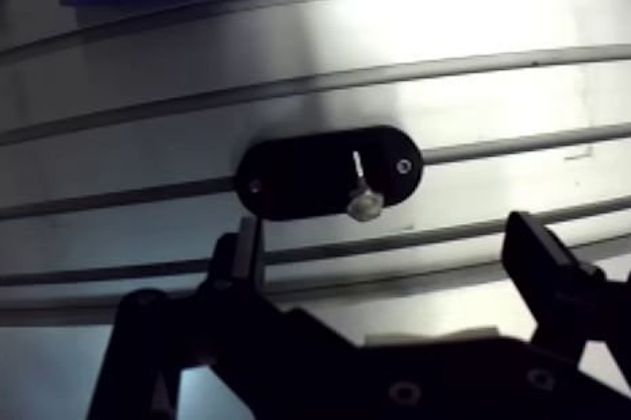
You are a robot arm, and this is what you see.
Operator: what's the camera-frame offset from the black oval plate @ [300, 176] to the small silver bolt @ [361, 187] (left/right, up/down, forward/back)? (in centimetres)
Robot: 2.9 centimetres to the right / 0.5 centimetres down / 3.2 centimetres back
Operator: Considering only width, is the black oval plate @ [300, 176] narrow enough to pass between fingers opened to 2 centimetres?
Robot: no
